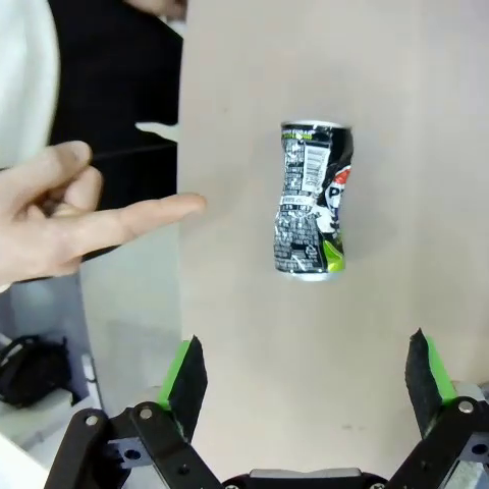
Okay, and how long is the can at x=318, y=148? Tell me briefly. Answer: The physical length of the can at x=318, y=148 comes to roughly 107 mm.
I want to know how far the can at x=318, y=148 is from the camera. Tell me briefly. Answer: The depth of the can at x=318, y=148 is 234 mm.
